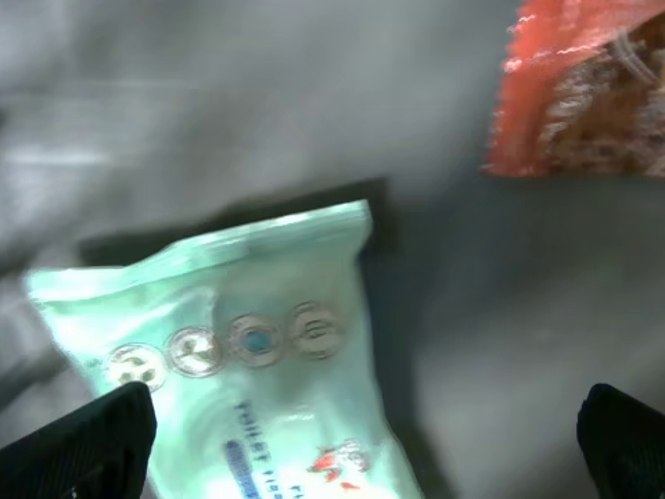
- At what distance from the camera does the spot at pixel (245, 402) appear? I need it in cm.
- 12 cm
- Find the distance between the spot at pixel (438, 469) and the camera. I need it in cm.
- 16 cm
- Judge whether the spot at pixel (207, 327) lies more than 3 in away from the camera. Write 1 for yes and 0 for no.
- 1
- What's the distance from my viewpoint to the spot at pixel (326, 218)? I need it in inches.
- 4 in
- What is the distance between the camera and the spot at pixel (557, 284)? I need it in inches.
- 5 in
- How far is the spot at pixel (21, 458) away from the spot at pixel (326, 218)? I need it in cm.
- 7 cm
